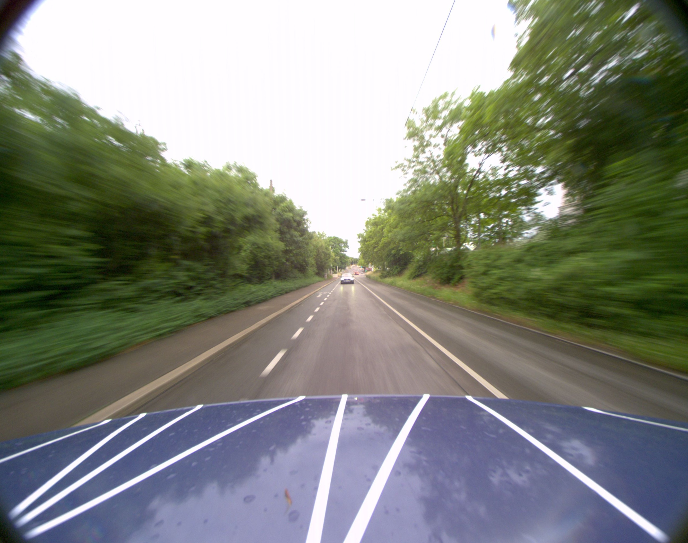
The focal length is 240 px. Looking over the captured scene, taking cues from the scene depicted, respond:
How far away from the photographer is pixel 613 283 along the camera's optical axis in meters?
4.93

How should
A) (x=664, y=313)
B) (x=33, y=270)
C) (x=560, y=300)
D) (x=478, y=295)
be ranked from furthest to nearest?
(x=478, y=295), (x=560, y=300), (x=664, y=313), (x=33, y=270)

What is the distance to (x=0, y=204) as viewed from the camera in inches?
145

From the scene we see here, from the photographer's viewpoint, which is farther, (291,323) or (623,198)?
(291,323)

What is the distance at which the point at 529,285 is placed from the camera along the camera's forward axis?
7.31 meters

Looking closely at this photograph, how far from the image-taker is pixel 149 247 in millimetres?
7110

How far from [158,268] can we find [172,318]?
165cm

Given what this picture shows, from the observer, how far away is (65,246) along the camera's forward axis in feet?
13.0

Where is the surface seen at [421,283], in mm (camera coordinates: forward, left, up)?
(21531, -6803, -855)

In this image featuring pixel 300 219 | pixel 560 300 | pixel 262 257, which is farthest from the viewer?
pixel 300 219

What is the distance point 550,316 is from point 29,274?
11031 mm

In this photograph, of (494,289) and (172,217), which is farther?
(494,289)

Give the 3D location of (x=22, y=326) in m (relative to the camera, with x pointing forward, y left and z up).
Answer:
(3.63, 4.84, -0.78)

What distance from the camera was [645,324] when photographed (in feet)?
15.1

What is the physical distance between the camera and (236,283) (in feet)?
37.4

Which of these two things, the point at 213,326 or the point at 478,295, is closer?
the point at 213,326

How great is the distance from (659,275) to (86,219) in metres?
10.9

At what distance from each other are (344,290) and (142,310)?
1522 centimetres

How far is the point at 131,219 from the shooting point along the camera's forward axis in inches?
228

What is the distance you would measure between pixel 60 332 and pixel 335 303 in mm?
9591

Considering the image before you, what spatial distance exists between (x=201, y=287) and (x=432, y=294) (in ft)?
41.2

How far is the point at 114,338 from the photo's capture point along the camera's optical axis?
4315 millimetres

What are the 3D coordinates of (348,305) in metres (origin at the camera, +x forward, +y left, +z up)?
(11.94, -0.16, -1.55)
